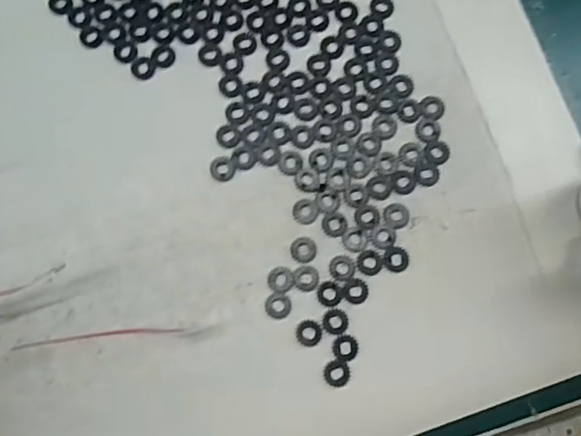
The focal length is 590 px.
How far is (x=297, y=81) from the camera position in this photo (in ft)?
0.836

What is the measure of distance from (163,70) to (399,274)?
0.436 feet

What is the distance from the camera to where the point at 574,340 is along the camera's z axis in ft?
0.769

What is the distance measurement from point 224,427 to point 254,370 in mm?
25

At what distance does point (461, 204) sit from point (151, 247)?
0.425ft

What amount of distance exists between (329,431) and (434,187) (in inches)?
4.21

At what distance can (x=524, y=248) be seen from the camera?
241 mm

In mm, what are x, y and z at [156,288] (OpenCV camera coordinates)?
(-54, 29, 240)

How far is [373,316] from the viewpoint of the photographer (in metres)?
0.236

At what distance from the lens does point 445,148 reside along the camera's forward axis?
249 mm

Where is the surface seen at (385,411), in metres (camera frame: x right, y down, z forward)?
(0.037, 0.076, 0.232)

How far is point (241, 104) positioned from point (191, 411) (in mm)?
128

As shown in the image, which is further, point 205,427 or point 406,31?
point 406,31

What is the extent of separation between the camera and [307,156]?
0.248 meters

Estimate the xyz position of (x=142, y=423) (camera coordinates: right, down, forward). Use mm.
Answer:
(-58, 81, 232)

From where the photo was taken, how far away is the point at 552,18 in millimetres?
260

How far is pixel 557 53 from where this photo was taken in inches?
10.14

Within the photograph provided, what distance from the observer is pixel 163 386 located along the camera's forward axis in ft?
0.766

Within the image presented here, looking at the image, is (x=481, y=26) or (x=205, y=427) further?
(x=481, y=26)

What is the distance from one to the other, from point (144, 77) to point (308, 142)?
0.077 metres
